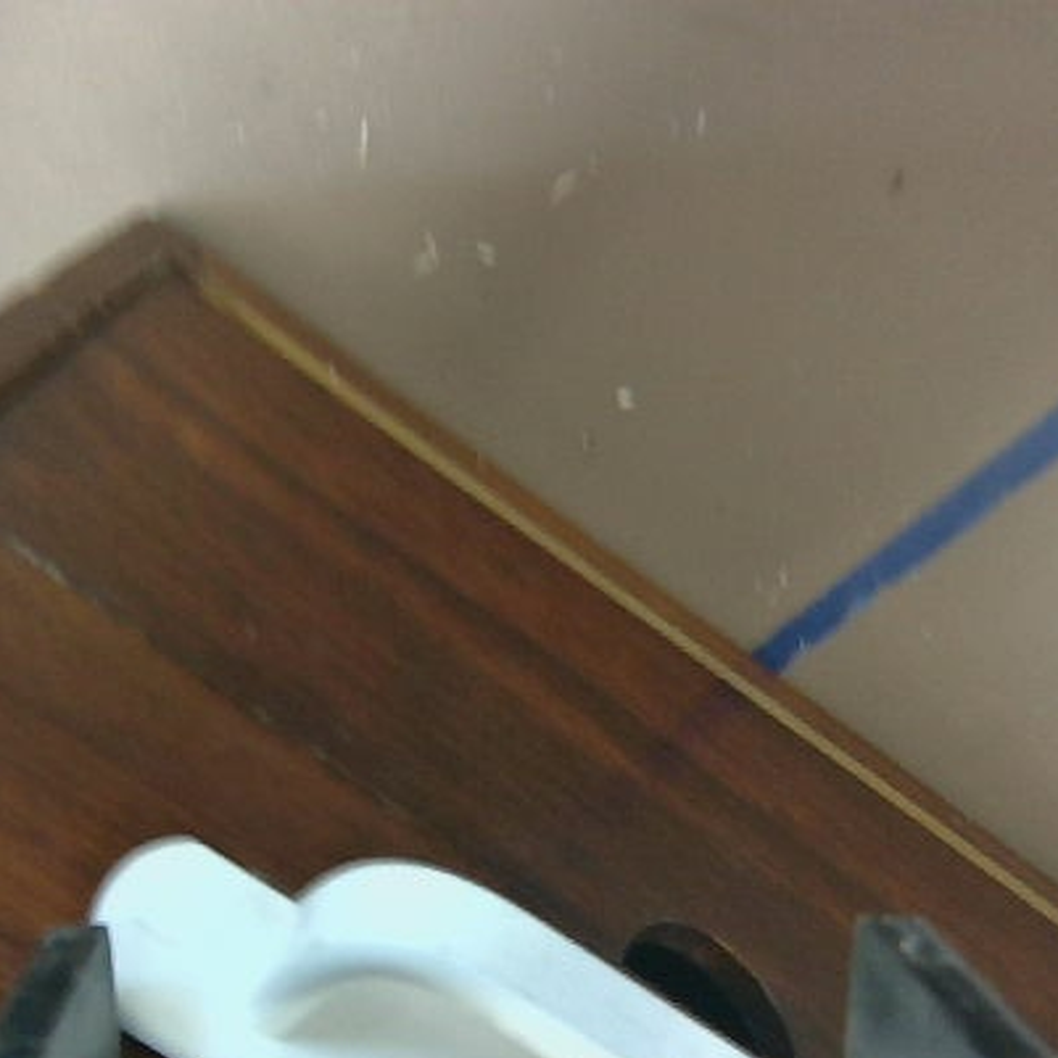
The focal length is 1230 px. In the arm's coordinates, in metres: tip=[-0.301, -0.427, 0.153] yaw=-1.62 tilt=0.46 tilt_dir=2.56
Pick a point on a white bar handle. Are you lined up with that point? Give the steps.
White bar handle: at (426, 993)
Spot straight below the gripper: (481, 930)
Offset right in the picture ≈ -0.005 m
Offset up in the picture ≈ 0.001 m
Picture right, in the arm's axes = (cos(yaw), sin(yaw)) = (cos(-1.62), sin(-1.62)) = (-0.049, -0.999)
Picture up, in the arm's axes = (-sin(yaw), cos(yaw)) = (0.999, -0.049)
Move = offset right · picture right + offset up · picture up = -0.005 · (-0.049, -0.999) + 0.001 · (0.999, -0.049) = (0.001, 0.005) m
Goal = tip + move = (-0.301, -0.427) + (0.001, 0.005) = (-0.300, -0.422) m
Distance to move = √(0.001² + 0.005²) = 0.005 m
Lined up (within 0.02 m)? 0.005 < 0.02, so yes
